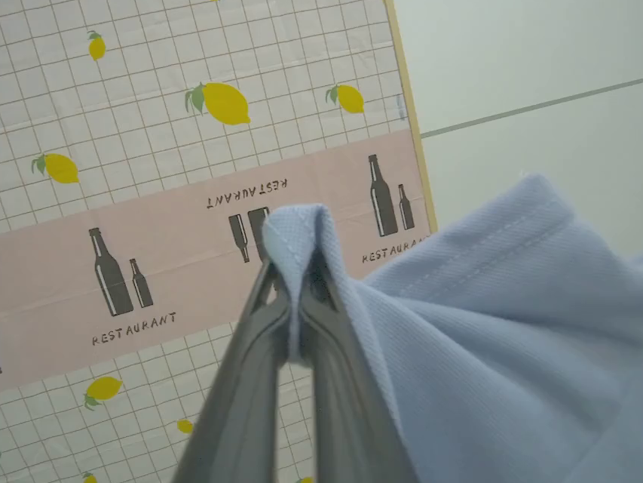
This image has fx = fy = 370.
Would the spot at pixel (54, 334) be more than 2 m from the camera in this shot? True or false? false
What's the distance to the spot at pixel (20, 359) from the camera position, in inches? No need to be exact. 25 in
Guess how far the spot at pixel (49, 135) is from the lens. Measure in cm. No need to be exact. 61 cm
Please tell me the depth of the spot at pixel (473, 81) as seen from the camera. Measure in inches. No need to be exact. 37 in
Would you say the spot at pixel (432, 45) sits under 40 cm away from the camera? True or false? false
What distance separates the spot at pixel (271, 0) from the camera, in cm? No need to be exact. 70 cm
